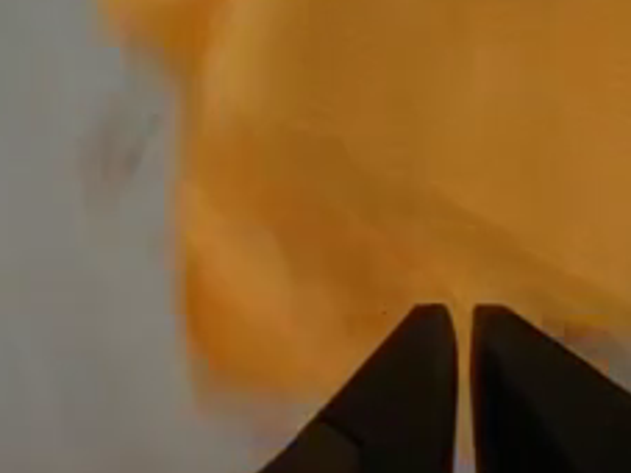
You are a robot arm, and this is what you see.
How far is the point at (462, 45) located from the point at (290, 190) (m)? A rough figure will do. roughly 0.04 meters
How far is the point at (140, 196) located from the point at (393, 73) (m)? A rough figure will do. roughly 0.08 meters
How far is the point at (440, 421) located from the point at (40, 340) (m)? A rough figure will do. roughly 0.16 meters
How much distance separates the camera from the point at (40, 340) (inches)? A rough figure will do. Estimated at 9 inches.
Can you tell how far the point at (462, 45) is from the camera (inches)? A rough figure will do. Its depth is about 6 inches.
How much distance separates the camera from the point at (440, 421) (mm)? Close to 75 millimeters.
